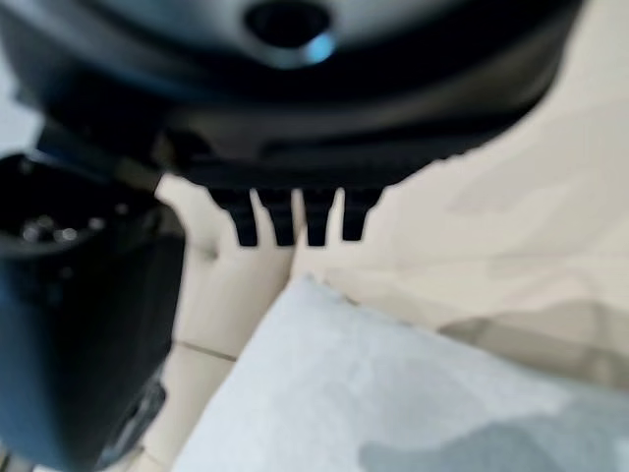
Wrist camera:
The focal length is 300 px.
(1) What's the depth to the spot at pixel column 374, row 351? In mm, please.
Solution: 242
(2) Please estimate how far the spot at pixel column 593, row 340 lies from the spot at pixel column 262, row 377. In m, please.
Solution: 0.282
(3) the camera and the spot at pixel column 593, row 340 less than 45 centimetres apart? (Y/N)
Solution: Y
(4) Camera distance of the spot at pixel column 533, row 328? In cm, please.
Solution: 25.7
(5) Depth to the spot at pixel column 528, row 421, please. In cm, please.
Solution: 15.6
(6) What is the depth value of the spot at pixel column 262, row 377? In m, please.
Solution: 0.301
